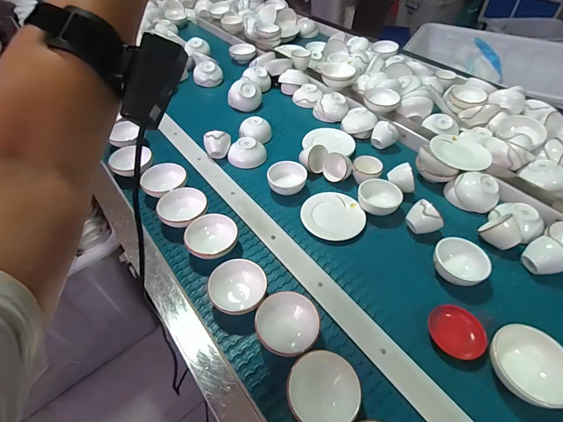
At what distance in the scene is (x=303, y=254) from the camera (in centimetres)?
68.4

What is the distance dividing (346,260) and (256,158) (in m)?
0.391

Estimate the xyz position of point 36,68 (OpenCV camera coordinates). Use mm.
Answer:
(-165, -96, 214)

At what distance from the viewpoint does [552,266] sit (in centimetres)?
62.7

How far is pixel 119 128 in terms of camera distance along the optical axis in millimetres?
906

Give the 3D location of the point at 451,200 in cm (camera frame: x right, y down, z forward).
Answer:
(42.5, -2.6, 79.6)

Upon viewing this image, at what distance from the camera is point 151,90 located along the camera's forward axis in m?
0.255

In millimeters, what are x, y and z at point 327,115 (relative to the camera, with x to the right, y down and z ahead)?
(148, -310, 1031)

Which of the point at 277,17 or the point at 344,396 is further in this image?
the point at 277,17

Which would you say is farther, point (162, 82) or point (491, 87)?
point (491, 87)

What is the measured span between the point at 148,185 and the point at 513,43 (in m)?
2.160

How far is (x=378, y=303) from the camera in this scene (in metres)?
0.613

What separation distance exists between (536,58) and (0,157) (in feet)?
7.855

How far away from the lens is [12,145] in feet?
0.711

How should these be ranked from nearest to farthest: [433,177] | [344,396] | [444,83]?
[344,396] < [433,177] < [444,83]

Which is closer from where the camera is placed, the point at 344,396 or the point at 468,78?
the point at 344,396

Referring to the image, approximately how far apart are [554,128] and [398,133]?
46.6cm

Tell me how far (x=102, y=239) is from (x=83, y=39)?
0.841 meters

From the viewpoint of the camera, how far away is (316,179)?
849mm

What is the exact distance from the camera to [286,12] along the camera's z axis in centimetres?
154.8

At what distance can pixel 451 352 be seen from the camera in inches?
21.41

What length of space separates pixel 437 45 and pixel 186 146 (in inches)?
72.62

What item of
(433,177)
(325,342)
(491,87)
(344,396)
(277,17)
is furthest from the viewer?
(277,17)
